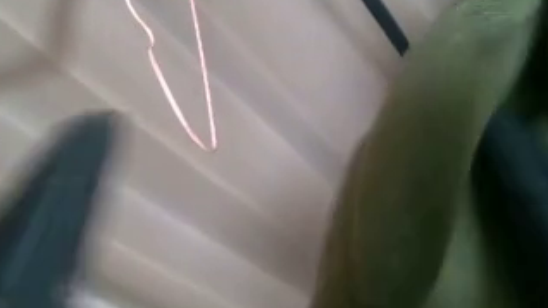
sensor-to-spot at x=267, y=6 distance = 87 centimeters
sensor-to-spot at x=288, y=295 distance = 103 centimeters
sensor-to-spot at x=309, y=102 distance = 99 centimeters
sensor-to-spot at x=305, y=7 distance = 92 centimeters
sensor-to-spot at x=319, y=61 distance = 97 centimeters
